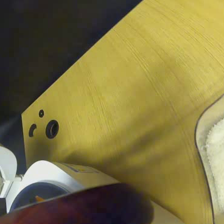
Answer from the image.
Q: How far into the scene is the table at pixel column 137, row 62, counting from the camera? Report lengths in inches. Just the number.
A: 16.6
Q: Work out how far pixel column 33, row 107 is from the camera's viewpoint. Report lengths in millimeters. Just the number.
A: 610
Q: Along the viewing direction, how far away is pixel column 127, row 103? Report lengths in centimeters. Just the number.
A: 41.6
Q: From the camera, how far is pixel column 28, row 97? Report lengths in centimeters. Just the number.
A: 50.3
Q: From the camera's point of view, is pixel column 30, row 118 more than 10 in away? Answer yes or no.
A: yes
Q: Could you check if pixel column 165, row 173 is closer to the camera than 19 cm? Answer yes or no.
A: no
